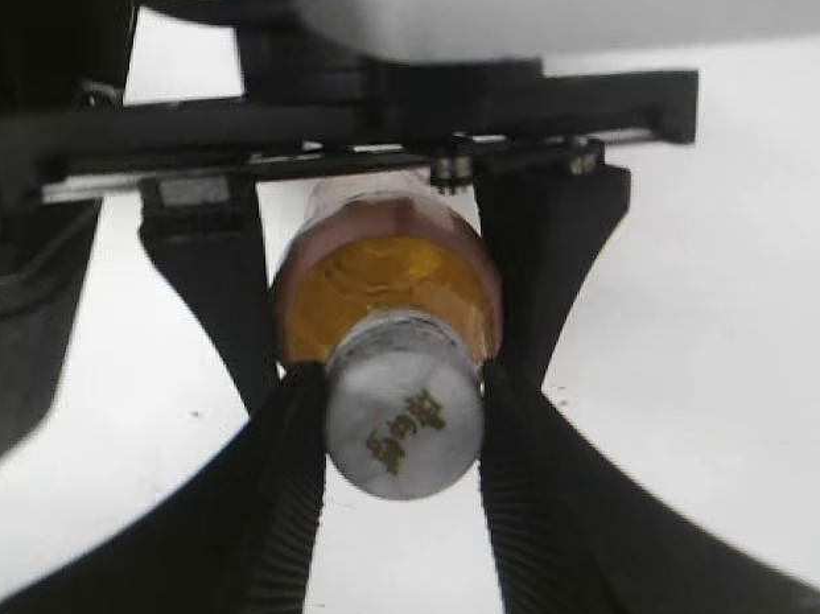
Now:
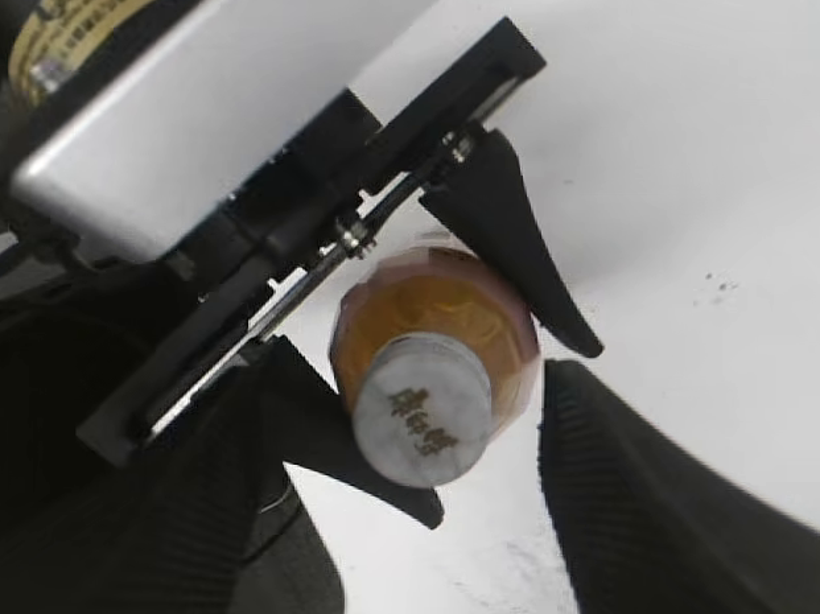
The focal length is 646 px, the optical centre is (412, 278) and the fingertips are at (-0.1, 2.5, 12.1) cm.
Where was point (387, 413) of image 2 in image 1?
[382, 411]
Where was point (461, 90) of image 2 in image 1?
[613, 109]
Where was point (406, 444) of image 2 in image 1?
[376, 449]
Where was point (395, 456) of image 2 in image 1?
[361, 455]
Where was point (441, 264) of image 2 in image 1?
[467, 246]
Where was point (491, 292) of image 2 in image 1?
[494, 300]
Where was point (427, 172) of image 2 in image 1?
[544, 160]
